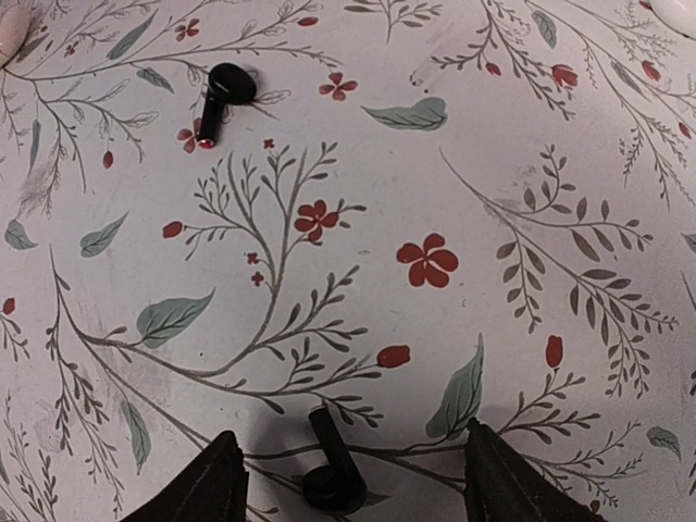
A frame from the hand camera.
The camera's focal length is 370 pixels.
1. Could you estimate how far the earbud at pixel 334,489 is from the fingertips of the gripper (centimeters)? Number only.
1.3
